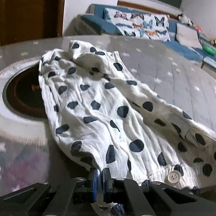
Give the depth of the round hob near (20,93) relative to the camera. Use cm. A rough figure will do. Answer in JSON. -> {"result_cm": 30}
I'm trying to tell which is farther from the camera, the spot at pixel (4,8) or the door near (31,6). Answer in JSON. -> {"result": "door near (31,6)"}
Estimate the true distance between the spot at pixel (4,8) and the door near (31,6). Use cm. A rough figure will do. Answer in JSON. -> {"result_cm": 41}
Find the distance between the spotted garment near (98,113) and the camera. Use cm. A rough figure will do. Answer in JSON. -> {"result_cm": 25}
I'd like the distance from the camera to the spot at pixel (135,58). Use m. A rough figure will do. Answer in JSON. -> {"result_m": 0.52}
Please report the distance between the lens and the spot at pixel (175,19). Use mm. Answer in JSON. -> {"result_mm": 2964}
